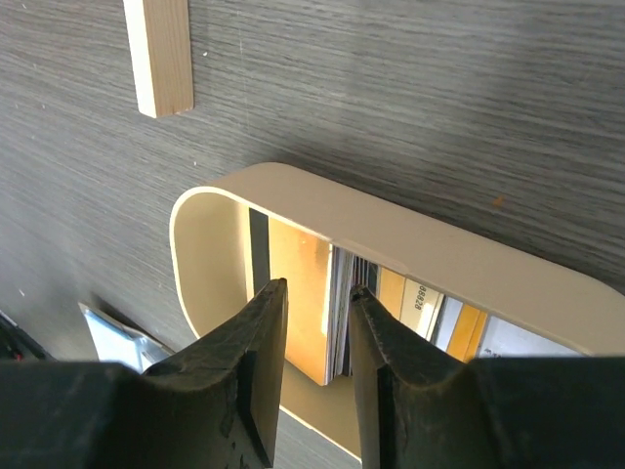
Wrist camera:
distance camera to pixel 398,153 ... 15.4 centimeters
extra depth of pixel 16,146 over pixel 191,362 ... 27.4 centimeters
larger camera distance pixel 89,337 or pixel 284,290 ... pixel 89,337
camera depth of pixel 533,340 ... 14.3 centimeters
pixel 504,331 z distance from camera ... 14.8 centimeters
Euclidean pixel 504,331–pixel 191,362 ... 11.5 centimeters
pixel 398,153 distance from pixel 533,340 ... 8.1 centimeters
